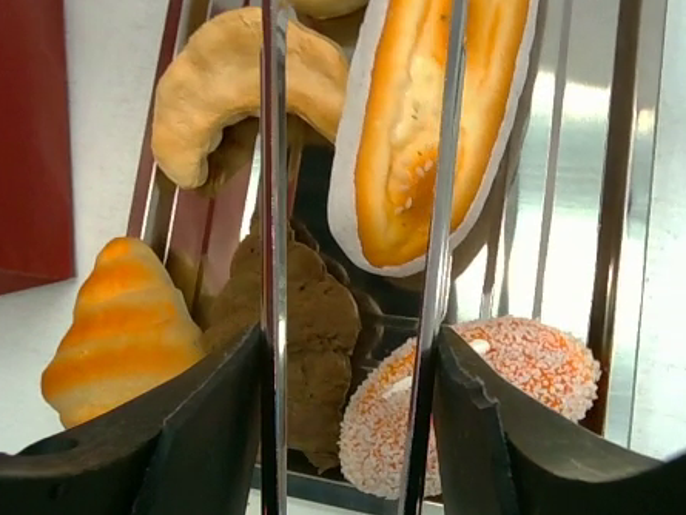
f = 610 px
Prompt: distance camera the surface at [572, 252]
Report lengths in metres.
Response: 0.268 m.

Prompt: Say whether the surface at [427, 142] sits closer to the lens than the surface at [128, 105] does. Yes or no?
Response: Yes.

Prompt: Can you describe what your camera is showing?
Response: Several bread or pastry items, including a curved one, a long one with a white base and a pink-and-white coated one, lie in and around a shiny metallic tray, with your dark gripper in front.

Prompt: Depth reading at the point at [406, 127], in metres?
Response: 0.245 m.

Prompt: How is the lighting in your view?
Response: Bright, with glare on the shiny metal

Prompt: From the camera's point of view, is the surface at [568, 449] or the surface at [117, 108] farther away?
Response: The surface at [117, 108].

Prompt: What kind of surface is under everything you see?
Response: A pale, whitish tabletop

